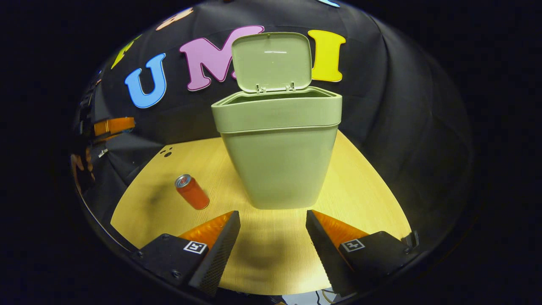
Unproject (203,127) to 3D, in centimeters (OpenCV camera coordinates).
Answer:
(-35.4, -17.1, 63.4)

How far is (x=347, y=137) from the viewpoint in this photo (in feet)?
2.251

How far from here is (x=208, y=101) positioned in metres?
0.516

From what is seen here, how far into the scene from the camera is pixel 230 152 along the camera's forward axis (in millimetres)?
222

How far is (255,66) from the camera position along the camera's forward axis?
0.886 feet

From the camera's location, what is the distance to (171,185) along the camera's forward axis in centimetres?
42.1

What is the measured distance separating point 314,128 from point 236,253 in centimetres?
32.6

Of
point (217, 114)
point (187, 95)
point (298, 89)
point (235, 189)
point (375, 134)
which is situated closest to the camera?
point (217, 114)

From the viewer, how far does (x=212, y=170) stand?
19.08 inches

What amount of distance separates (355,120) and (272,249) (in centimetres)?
72.9

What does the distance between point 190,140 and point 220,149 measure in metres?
0.265

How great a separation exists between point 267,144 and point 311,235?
0.485 feet

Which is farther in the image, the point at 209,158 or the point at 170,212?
the point at 209,158

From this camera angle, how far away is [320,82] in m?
0.464

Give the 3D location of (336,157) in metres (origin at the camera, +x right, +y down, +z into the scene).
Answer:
(0.248, 0.005, 0.472)

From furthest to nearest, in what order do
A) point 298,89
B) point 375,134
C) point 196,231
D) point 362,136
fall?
point 362,136 → point 375,134 → point 298,89 → point 196,231

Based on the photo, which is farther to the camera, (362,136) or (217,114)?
(362,136)

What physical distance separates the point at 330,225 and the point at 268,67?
0.374 metres

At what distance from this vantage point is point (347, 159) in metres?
0.454

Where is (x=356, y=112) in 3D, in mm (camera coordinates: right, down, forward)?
(434, -257, 561)

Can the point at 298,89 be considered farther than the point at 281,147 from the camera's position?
Yes

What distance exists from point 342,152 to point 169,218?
0.686 meters

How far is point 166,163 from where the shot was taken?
0.555 meters
